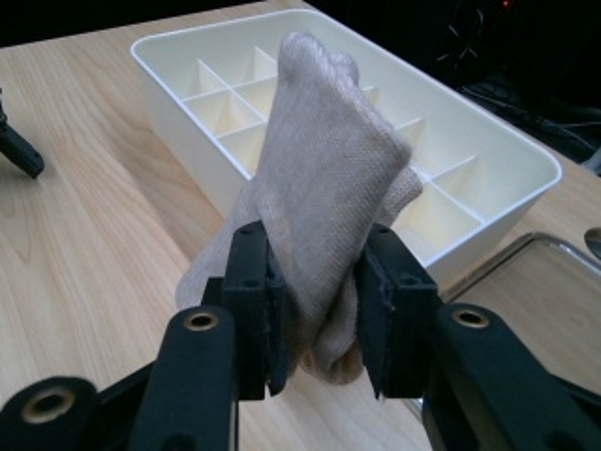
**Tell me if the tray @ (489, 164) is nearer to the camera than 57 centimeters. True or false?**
true

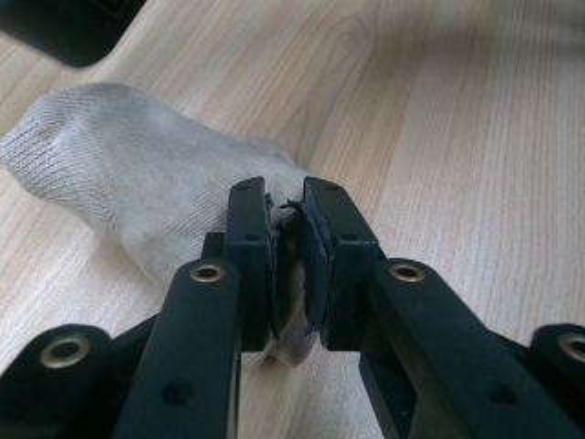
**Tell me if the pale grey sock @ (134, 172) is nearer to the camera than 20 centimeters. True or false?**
true

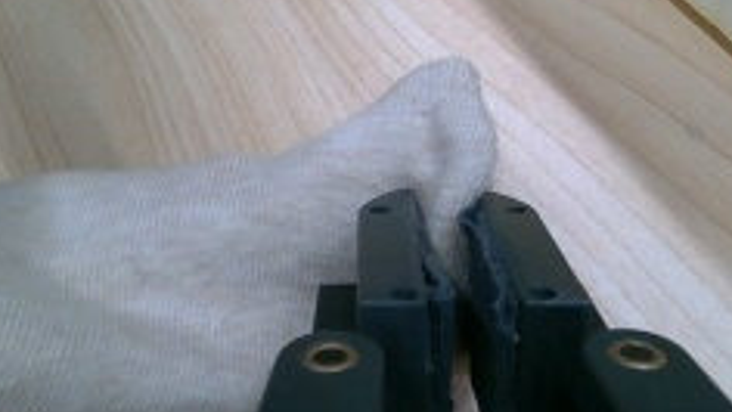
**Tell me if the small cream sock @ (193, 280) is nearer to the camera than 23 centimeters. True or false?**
true

